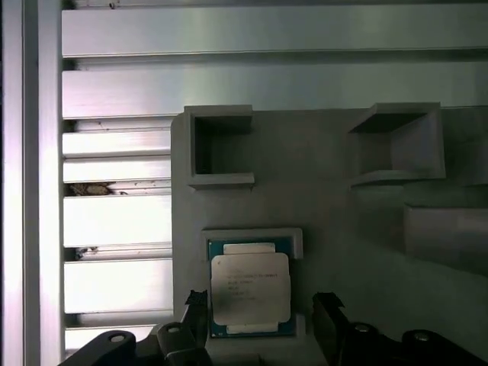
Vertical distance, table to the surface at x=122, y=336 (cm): 8.3
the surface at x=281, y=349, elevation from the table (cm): 0.0
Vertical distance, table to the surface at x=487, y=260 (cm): 5.8
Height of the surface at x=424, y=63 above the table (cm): 0.0
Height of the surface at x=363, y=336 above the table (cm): 7.6
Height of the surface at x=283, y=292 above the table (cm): 1.8
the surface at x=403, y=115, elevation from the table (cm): 3.5
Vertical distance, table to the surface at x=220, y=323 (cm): 1.7
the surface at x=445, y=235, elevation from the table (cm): 3.3
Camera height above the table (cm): 18.6
